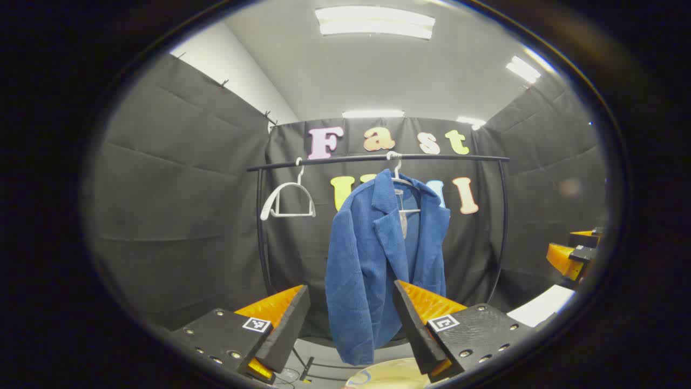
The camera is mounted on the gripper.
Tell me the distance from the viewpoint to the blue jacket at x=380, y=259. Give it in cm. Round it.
39 cm.

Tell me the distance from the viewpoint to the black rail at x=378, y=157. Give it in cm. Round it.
52 cm.

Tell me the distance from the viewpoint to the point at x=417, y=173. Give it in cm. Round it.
111 cm.

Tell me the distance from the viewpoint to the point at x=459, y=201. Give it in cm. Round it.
101 cm.

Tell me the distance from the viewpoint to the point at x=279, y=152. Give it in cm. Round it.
129 cm.

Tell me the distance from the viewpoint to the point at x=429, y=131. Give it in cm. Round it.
124 cm.

